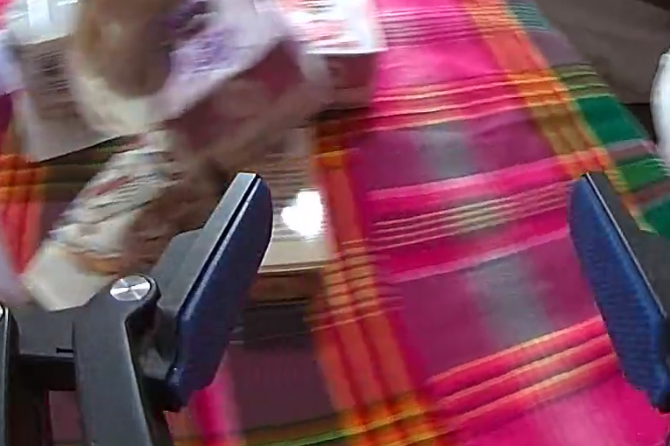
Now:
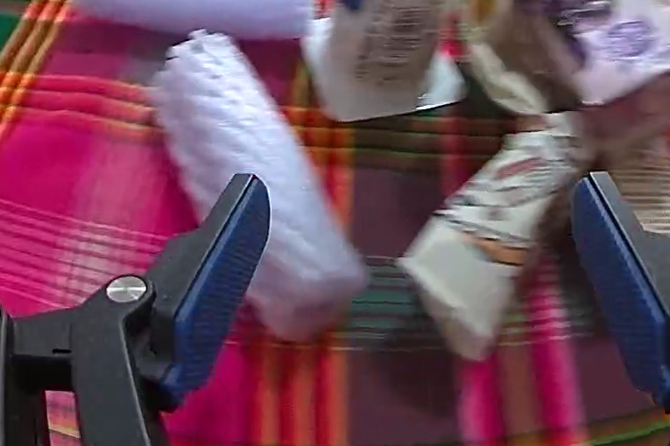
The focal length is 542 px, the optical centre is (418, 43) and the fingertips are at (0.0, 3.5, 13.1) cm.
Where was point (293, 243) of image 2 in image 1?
out of view
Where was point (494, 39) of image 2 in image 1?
[111, 70]
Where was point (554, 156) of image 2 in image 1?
[144, 172]
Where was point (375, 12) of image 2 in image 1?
[28, 62]
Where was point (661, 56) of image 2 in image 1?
[224, 61]
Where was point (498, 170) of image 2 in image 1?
[96, 190]
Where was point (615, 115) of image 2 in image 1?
[208, 125]
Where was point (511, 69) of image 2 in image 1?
[132, 95]
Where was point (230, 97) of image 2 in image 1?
out of view
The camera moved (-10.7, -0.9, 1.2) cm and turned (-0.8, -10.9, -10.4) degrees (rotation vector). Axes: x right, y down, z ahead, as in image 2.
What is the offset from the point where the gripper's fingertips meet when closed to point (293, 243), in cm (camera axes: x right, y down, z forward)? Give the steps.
In image 1: out of view, so can't triangulate
Depth ~ 13.8 cm
Right of the camera ~ -3.4 cm
Down from the camera ~ 5.5 cm
Offset = (right, down, depth) - fingertips = (-3.4, 5.5, 13.8) - (0.0, 3.5, 13.1) = (-3.4, 2.0, 0.7) cm
If I closed now, would that point be between the fingertips? no
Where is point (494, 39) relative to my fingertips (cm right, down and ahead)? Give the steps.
In image 1: (111, 70)
Lens distortion: too large to triangulate
Depth ~ 18.8 cm
Right of the camera = (x - centre x) * depth / focal length = (494 - 418) * 18.8 / 542 = 2.6 cm
Down from the camera = (y - centre y) * depth / focal length = (39 - 43) * 18.8 / 542 = -0.1 cm
Offset = (right, down, depth) - fingertips = (2.6, -0.1, 18.8) - (0.0, 3.5, 13.1) = (2.6, -3.6, 5.7) cm
If I closed now, would that point be between the fingertips? no
